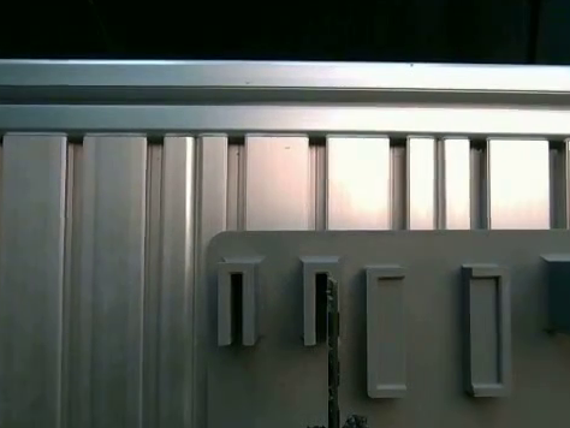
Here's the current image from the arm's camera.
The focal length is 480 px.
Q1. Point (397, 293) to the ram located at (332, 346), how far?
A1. 7.0 cm

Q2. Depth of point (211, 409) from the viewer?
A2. 21.8 cm

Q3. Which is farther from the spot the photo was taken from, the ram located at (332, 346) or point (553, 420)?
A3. point (553, 420)

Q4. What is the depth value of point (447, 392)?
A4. 21.5 cm

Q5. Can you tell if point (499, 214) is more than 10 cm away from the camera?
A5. yes

